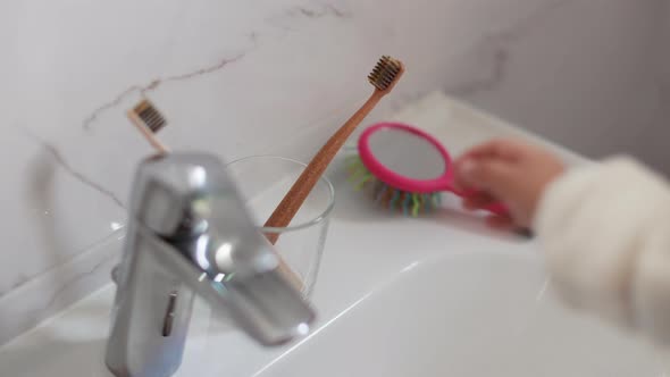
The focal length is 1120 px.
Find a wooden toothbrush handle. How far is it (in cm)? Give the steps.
Pixel: (317, 168)
Edges: (267, 235), (378, 90)
Apparent size = sqrt((378 - 267)**2 + (235 - 90)**2) = 183 px
True size ~ 12.5 cm
Distance = focal length * true size / apparent size = 1120 * 12.5 / 183 = 76.5 cm
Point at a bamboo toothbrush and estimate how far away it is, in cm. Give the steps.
Pixel: (153, 126)
Edges: (133, 108), (301, 290)
Apparent size = sqrt((301 - 133)**2 + (290 - 108)**2) = 248 px
True size ~ 14.2 cm
Distance = focal length * true size / apparent size = 1120 * 14.2 / 248 = 64.1 cm
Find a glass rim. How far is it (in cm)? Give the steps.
Pixel: (303, 224)
Edges: (248, 156), (324, 220)
Apparent size = sqrt((324 - 248)**2 + (220 - 156)**2) = 99 px
True size ~ 6.7 cm
Distance = focal length * true size / apparent size = 1120 * 6.7 / 99 = 75.8 cm
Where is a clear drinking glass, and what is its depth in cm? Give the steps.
Pixel: (304, 224)
Edges: (253, 156), (318, 270)
Apparent size = sqrt((318 - 253)**2 + (270 - 156)**2) = 131 px
True size ~ 9.3 cm
Distance = focal length * true size / apparent size = 1120 * 9.3 / 131 = 79.5 cm
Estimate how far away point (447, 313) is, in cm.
84.8
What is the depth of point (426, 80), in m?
0.985
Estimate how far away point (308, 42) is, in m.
0.831
